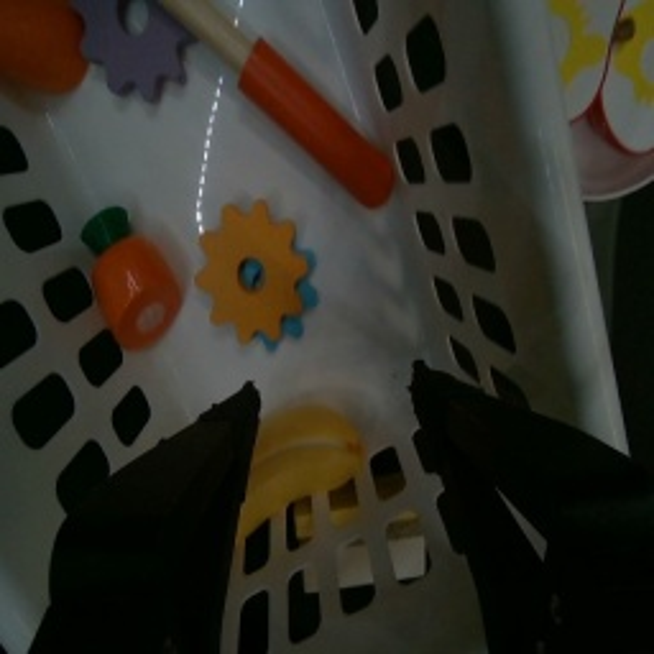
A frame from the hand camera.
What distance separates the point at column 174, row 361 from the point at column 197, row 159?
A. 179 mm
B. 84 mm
B
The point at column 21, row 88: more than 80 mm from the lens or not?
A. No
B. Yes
B
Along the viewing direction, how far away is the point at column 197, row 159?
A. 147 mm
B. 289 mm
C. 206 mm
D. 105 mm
C
